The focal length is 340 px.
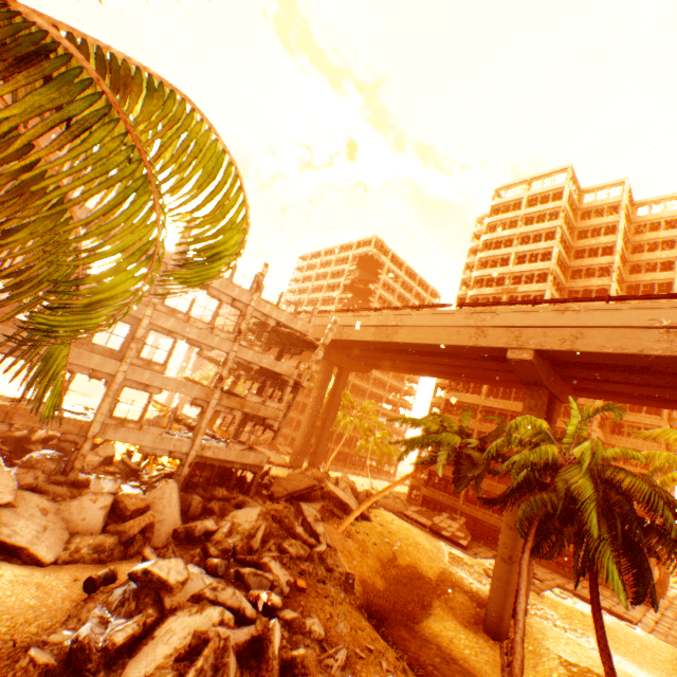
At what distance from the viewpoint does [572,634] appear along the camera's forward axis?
72.9 feet

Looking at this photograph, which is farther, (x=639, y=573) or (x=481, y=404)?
(x=481, y=404)

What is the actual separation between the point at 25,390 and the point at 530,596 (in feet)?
114

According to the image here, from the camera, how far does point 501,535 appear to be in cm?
2242

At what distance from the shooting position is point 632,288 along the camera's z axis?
44.9 metres

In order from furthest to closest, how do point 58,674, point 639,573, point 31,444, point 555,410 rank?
point 555,410 > point 31,444 > point 639,573 > point 58,674

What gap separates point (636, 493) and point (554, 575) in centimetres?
2650

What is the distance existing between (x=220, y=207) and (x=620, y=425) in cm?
5494

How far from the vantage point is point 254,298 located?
2127 cm

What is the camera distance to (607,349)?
19.2 meters

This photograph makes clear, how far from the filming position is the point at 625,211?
43969 millimetres

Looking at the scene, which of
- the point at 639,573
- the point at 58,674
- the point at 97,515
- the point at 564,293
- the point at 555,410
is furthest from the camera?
the point at 564,293

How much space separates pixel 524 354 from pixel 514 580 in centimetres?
1448

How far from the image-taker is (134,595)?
10289 mm

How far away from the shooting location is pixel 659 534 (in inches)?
483

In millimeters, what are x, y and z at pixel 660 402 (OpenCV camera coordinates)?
(22986, 4567, 24156)

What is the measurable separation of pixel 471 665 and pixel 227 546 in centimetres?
1422

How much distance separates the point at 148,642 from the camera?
888 centimetres

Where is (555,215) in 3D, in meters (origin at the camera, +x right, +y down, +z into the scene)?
(28.92, -16.39, 45.03)

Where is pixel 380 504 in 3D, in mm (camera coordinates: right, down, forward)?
(4826, 19119, 39094)

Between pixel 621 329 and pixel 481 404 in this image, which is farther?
pixel 481 404

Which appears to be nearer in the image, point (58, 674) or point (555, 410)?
point (58, 674)

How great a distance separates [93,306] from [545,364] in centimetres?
2678
